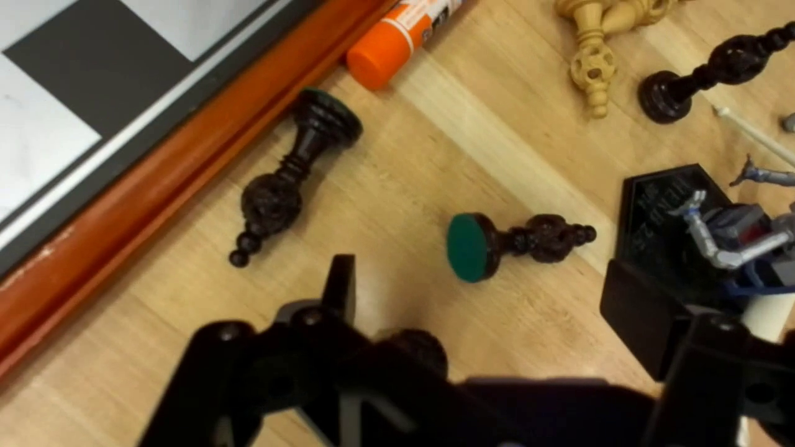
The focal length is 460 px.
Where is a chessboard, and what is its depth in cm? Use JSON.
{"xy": [114, 64], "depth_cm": 15.4}
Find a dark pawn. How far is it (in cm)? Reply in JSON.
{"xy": [330, 125], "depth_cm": 16.5}
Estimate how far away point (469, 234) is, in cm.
17.8
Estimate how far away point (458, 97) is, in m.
0.210
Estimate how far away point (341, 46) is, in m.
0.187
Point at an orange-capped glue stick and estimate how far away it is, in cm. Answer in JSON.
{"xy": [382, 51], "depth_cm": 18.2}
